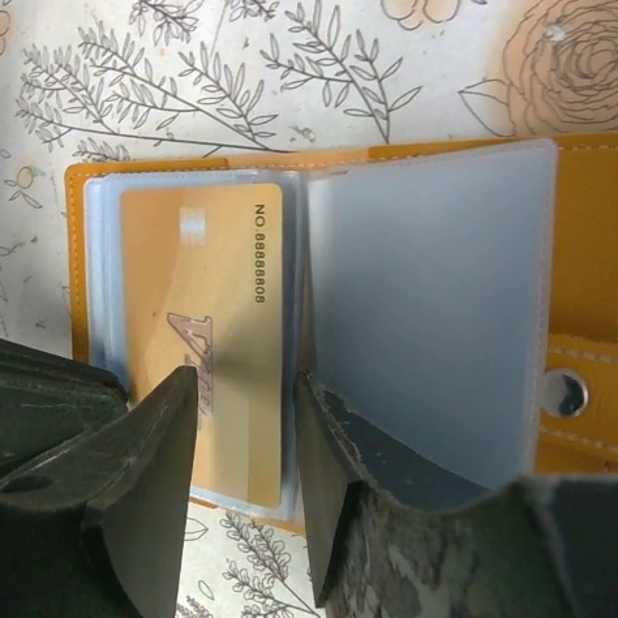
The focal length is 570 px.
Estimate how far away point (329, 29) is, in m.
0.145
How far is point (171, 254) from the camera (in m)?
0.156
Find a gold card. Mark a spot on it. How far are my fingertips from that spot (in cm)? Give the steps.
Where the fingertips would meet: pixel (245, 381), depth: about 14.9 cm
Gold card: pixel (202, 232), depth: about 14.9 cm
Forward = object depth - fingertip depth = 14.9 - 14.9 = 0.0 cm
Right of the fingertips: about -1.1 cm
Down from the fingertips: about -3.9 cm
Distance = sqrt(forward^2 + right^2 + down^2) = sqrt(0.0^2 + (-1.1)^2 + (-3.9)^2) = 4.1 cm
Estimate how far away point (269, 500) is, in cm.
15.2
